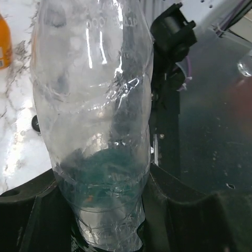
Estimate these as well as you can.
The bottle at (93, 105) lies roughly 8 cm from the fingertips.
